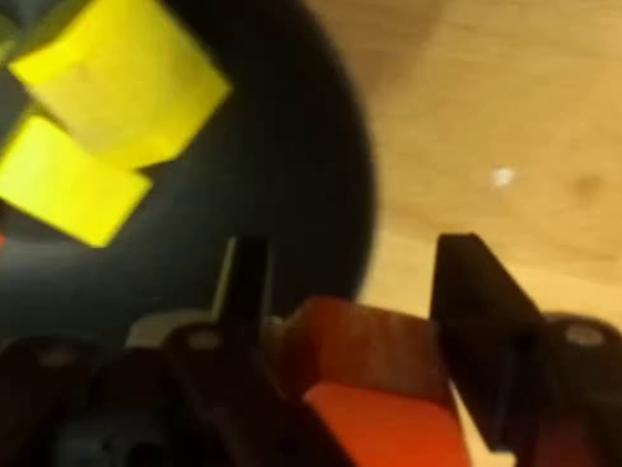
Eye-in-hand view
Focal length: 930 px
Which is nearer to the camera, would you say: the red block located at (397, 444) or the spot at pixel (450, 269)?
A. the red block located at (397, 444)
B. the spot at pixel (450, 269)
=> A.
Which is nearer to the camera, would you say: the spot at pixel (444, 178) or the spot at pixel (168, 405)?
A. the spot at pixel (444, 178)
B. the spot at pixel (168, 405)
=> B.
Which is nearer to the camera, would you say: the spot at pixel (146, 197) or the spot at pixel (309, 42)?
A. the spot at pixel (146, 197)
B. the spot at pixel (309, 42)
=> B.
Let me know the depth of the spot at pixel (221, 229).
A. 185 mm
B. 125 mm
C. 272 mm
D. 401 mm
=> C.
